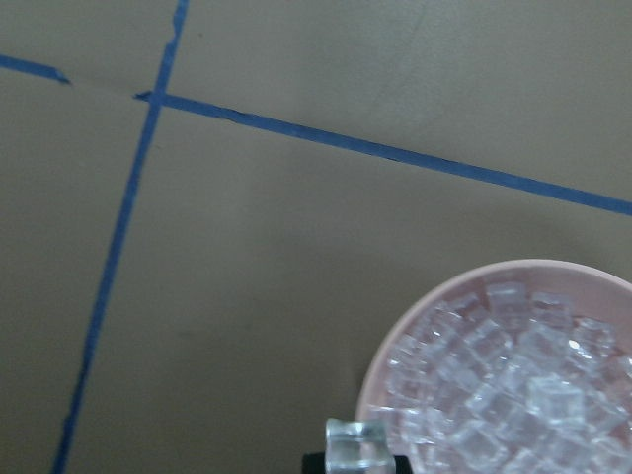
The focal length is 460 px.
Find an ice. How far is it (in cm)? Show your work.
Pixel: (356, 443)
Edges: (327, 446), (386, 446)
Apparent size = 386 − 327 = 59 px
Physical size ≈ 1.9 cm
Depth = focal length × physical size / apparent size = 460 × 1.9 / 59 = 14.8 cm
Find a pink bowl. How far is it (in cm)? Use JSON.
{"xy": [602, 296], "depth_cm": 26.9}
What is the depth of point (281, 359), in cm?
34.7
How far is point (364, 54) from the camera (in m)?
0.360
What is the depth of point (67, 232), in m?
0.359
